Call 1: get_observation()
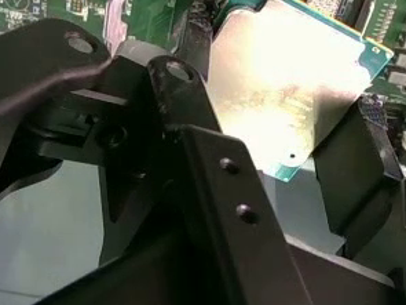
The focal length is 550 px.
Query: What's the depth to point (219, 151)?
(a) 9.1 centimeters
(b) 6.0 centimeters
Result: (a) 9.1 centimeters
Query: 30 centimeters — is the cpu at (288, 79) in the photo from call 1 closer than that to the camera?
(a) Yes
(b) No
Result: (a) Yes
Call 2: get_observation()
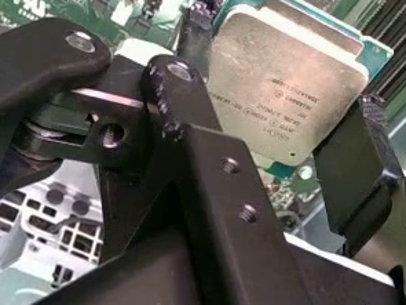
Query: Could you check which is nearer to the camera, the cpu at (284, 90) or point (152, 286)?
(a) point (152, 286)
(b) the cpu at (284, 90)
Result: (a) point (152, 286)
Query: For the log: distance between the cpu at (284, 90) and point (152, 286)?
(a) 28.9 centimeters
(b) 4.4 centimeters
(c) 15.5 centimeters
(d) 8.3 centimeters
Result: (d) 8.3 centimeters
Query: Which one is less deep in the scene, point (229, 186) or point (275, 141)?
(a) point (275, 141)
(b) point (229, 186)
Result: (b) point (229, 186)
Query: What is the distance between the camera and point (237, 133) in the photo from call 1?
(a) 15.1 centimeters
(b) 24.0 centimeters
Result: (a) 15.1 centimeters
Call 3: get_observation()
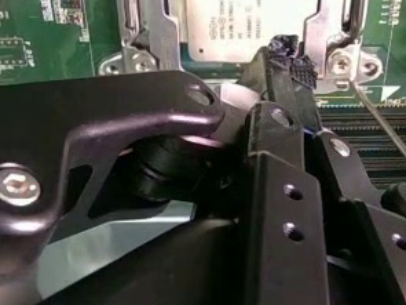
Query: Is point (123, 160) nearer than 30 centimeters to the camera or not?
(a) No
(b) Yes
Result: (b) Yes
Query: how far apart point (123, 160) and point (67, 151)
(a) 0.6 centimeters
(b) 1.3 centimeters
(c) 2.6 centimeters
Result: (c) 2.6 centimeters
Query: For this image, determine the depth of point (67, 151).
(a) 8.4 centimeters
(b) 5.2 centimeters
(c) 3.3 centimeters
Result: (a) 8.4 centimeters
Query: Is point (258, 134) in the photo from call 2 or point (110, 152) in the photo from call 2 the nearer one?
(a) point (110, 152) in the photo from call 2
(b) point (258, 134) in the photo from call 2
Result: (a) point (110, 152) in the photo from call 2
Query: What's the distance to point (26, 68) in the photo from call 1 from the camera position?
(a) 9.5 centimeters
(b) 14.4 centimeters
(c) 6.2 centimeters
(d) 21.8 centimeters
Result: (a) 9.5 centimeters
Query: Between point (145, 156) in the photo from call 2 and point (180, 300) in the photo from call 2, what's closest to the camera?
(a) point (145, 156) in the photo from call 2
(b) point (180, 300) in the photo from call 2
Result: (b) point (180, 300) in the photo from call 2
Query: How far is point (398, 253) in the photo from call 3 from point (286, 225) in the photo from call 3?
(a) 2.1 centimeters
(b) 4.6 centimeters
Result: (a) 2.1 centimeters
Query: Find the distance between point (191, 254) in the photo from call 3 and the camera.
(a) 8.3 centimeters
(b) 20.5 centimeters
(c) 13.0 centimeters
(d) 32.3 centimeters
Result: (a) 8.3 centimeters
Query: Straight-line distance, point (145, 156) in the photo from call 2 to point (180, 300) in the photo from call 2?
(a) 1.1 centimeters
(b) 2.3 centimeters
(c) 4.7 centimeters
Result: (c) 4.7 centimeters
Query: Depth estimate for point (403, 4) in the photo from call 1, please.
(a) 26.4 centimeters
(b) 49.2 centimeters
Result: (a) 26.4 centimeters
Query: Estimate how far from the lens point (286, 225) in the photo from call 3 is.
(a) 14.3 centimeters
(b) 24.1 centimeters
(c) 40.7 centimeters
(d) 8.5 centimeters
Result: (d) 8.5 centimeters
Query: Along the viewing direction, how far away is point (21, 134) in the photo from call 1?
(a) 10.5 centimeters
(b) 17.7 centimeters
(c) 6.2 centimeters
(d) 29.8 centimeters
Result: (a) 10.5 centimeters
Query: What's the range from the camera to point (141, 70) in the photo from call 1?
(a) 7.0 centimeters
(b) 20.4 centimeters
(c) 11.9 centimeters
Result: (c) 11.9 centimeters
